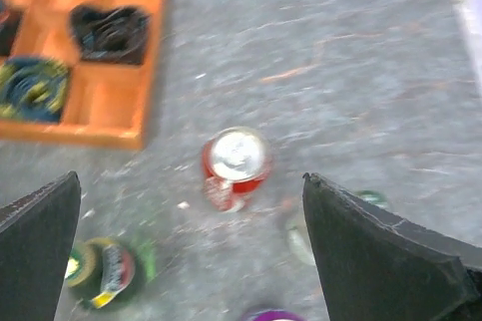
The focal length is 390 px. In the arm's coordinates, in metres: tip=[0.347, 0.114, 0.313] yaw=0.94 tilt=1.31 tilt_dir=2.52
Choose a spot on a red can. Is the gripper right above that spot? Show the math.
Red can: pixel (237, 158)
Going straight down, the gripper lands at: (200, 269)
Gap right in the image ≈ 0.036 m
Gap up in the image ≈ 0.086 m
Image right, in the arm's axes = (cos(yaw), sin(yaw)) = (cos(0.94), sin(0.94)) = (0.590, 0.808)
Image up, in the arm's axes = (-sin(yaw), cos(yaw)) = (-0.808, 0.590)
Move = gap right × image right + gap up × image up = 0.036 × (0.590, 0.808) + 0.086 × (-0.808, 0.590) = (-0.048, 0.080) m
Target = tip + move = (0.347, 0.114) + (-0.048, 0.080) = (0.299, 0.194) m
Length of the move = √((-0.048)² + 0.080²) = 0.093 m
Lined up (within 0.02 m)? 0.093 ≥ 0.02, so no
